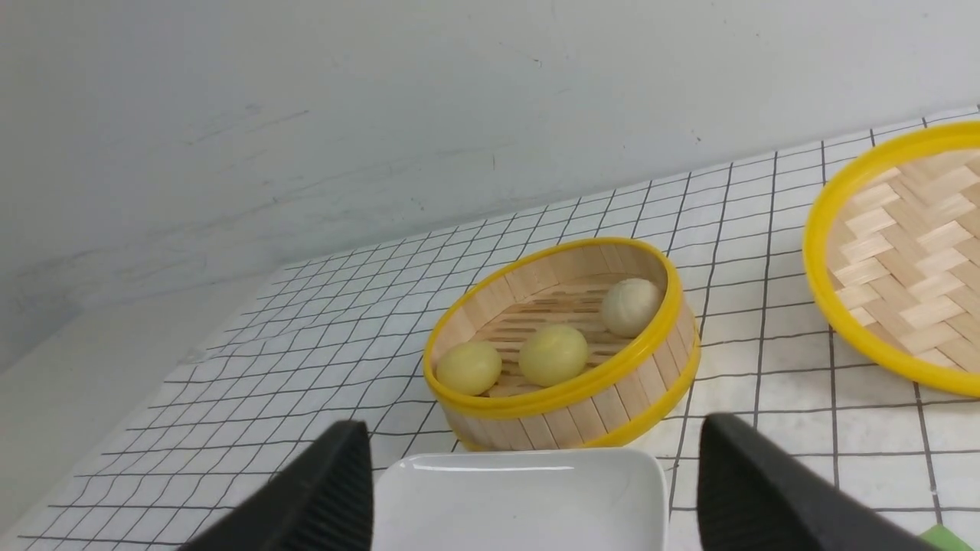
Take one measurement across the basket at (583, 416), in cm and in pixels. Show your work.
Real size ≈ 20.4 cm
Opposite edges: (440, 403), (688, 306)
Apparent size = √((688 - 440)² + (403 - 306)²) = 266 px
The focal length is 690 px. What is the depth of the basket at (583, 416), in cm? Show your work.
Depth = focal length · real size / apparent size = 690 · 20.4 / 266 = 52.9 cm
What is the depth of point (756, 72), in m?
0.751
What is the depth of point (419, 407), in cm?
66.1
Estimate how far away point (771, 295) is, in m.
0.581
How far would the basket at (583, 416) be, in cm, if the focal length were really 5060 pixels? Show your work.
Depth = focal length · real size / apparent size = 5060 · 20.4 / 266 = 388.1 cm
